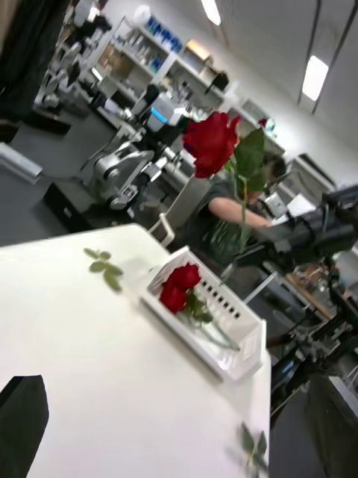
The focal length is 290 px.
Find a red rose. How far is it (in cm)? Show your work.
Pixel: (171, 297)
Edges: (162, 291), (184, 306)
Span in pixels = √((184 - 162)² + (306 - 291)²) = 27 px
Physical span ≈ 7.2 cm
Depth = focal length × physical span / span in pixels = 290 × 7.2 / 27 = 77.3 cm
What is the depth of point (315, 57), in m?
3.820
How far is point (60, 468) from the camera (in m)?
0.372
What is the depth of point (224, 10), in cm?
438.8
